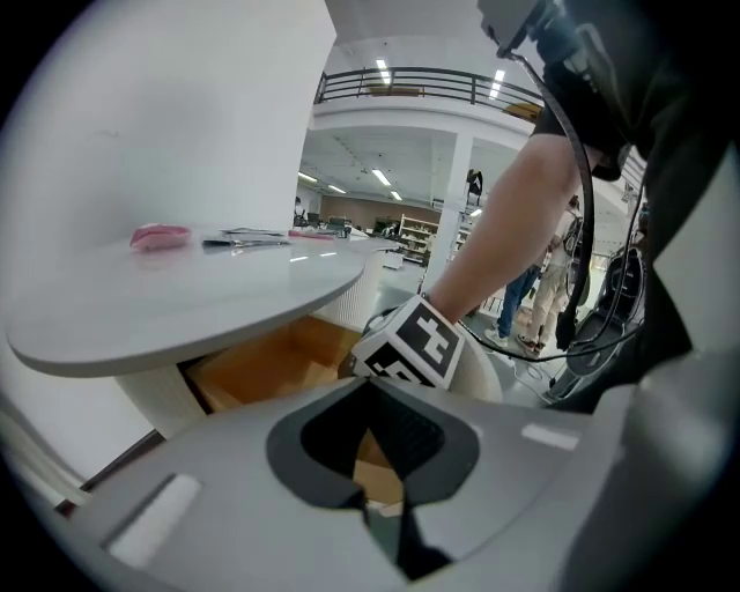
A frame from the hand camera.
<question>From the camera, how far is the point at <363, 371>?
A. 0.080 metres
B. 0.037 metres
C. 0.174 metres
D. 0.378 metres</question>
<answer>C</answer>
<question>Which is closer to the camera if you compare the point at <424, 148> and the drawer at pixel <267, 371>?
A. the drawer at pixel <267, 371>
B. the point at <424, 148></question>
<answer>A</answer>
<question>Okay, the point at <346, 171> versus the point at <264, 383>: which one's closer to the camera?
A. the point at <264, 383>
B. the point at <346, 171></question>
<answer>A</answer>
